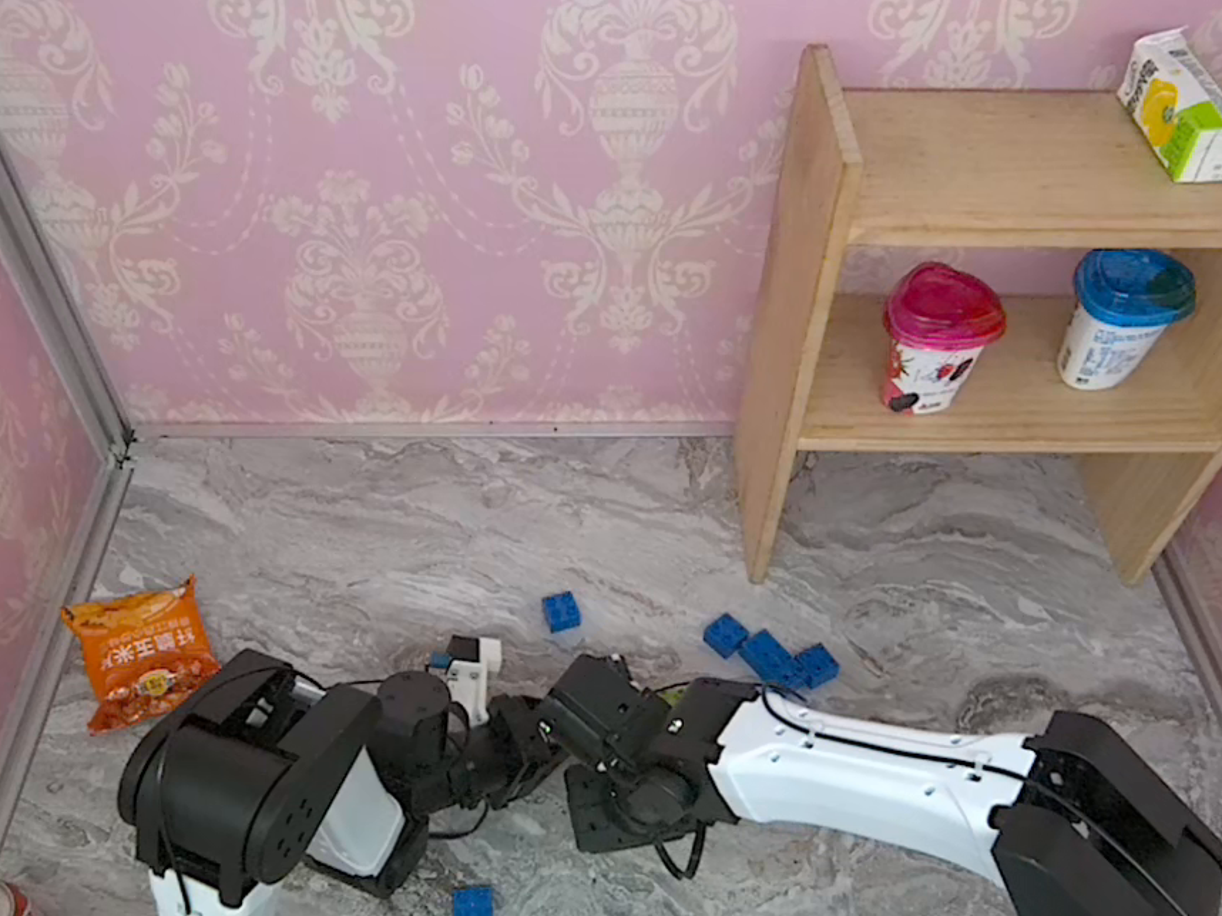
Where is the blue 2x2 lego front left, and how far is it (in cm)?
(477, 912), 86.2 cm
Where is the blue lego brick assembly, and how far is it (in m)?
(813, 665), 1.008 m
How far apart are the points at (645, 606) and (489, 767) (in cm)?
27.5
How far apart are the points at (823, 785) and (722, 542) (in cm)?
57.2
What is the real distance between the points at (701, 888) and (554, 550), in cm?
38.2
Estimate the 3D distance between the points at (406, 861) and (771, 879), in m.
0.315
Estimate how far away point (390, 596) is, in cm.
108.7
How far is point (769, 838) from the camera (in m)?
0.922
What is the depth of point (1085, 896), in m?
0.469
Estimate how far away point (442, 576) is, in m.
1.101
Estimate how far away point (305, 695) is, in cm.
64.9
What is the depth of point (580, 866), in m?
0.906
